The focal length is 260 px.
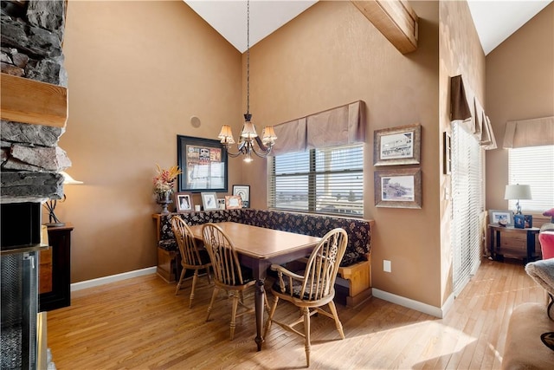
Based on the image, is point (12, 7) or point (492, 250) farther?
point (492, 250)

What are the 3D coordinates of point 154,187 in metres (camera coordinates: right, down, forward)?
(-1.82, 0.04, 3.79)

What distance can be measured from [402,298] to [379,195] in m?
1.12

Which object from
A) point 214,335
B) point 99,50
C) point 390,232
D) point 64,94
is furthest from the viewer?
point 99,50

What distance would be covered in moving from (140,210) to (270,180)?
207cm

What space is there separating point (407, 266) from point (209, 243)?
2.06 metres

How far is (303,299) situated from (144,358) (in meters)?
1.26

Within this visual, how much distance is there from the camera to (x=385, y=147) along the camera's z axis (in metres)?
2.86

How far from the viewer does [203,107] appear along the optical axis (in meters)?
4.34

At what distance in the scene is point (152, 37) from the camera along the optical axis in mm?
3805

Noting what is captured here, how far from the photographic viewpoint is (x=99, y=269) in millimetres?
3344

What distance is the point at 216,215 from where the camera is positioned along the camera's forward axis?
4.19 meters

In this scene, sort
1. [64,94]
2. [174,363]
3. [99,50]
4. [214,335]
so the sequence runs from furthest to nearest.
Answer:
1. [99,50]
2. [214,335]
3. [174,363]
4. [64,94]

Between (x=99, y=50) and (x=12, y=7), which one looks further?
(x=99, y=50)

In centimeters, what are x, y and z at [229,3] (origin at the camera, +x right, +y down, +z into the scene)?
(-72, -279, 392)

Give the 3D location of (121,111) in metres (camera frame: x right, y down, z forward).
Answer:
(-2.15, -1.02, 3.53)

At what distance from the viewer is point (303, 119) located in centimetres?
374

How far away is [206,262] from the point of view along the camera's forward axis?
300cm

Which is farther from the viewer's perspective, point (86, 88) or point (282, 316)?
point (86, 88)

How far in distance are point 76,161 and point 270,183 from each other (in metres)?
2.73

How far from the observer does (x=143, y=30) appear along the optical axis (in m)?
3.72

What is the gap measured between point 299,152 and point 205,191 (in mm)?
1704

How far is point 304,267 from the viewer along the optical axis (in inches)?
133
